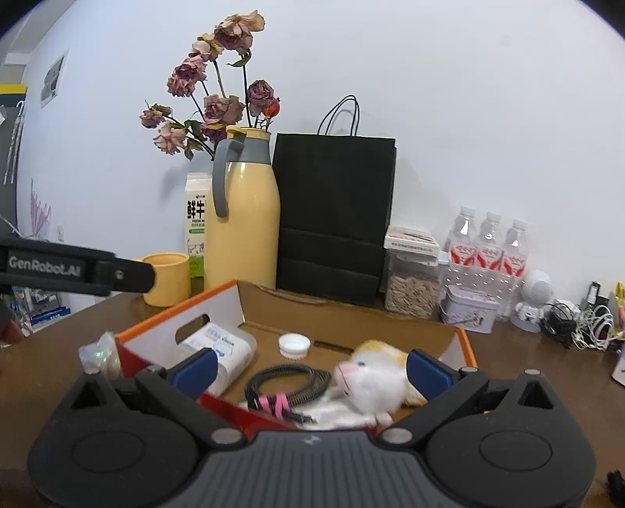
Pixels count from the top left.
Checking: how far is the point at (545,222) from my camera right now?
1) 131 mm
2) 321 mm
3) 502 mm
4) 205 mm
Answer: 3
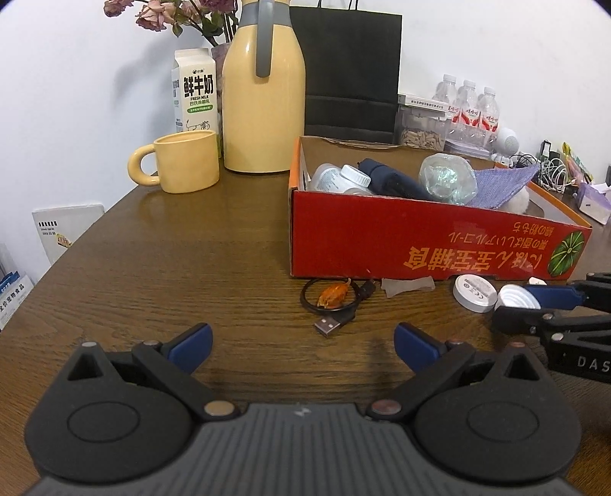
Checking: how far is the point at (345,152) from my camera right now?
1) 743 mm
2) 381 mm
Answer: 2
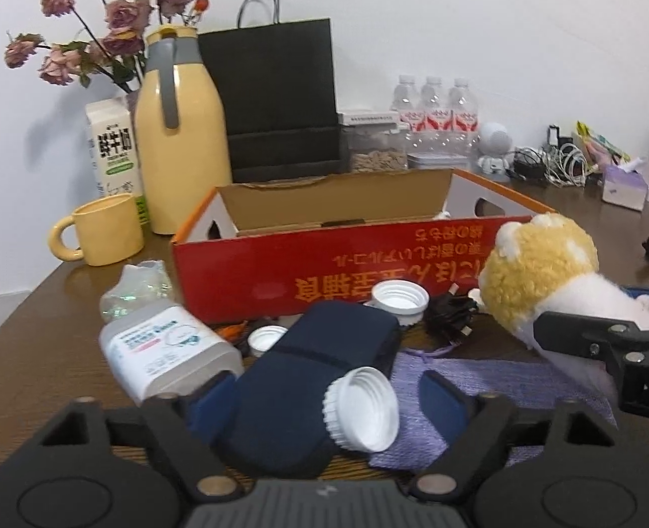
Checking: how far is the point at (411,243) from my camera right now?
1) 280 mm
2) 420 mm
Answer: 1
